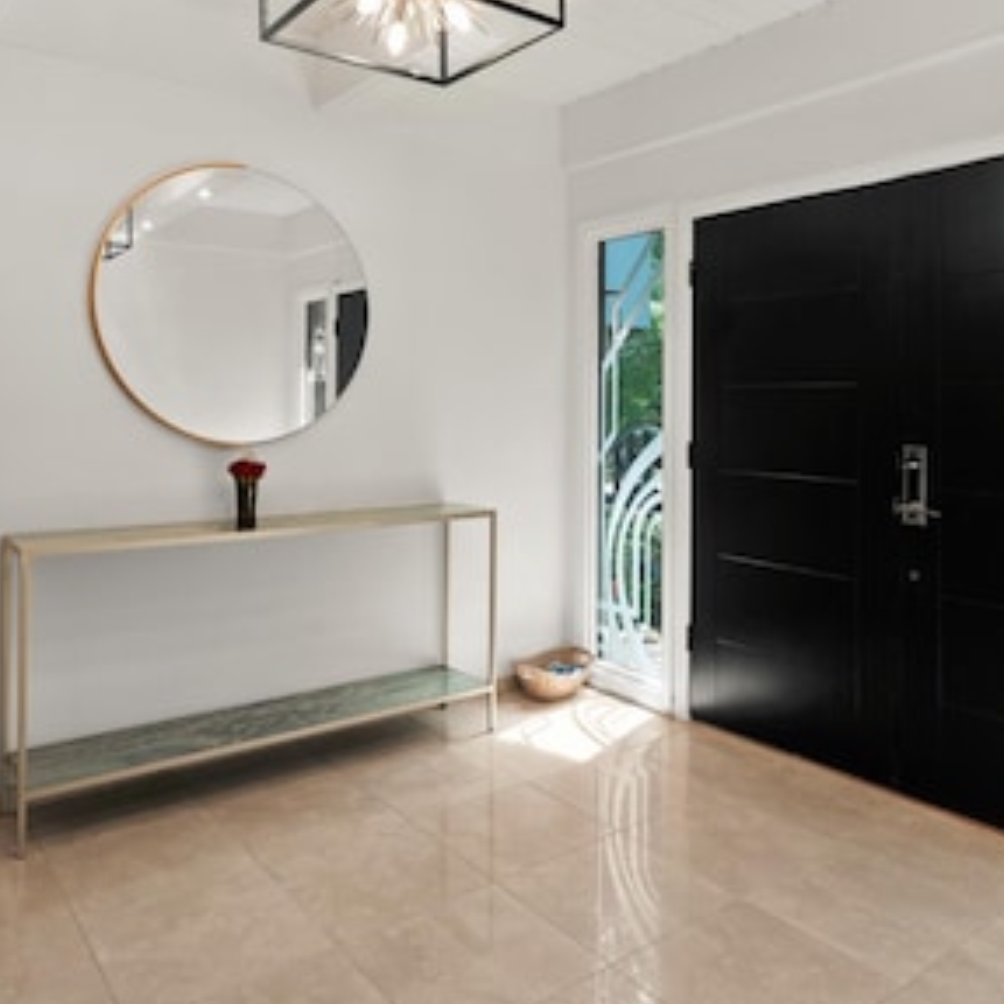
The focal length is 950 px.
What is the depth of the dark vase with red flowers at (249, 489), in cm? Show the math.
Opposite edges: (247, 456), (247, 531)
Real span ≈ 26.0 cm
Span in pixels = 531 - 456 = 75 px
Distance from the camera = focal length · real span / span in pixels = 950 · 26.0 / 75 = 329.3 cm
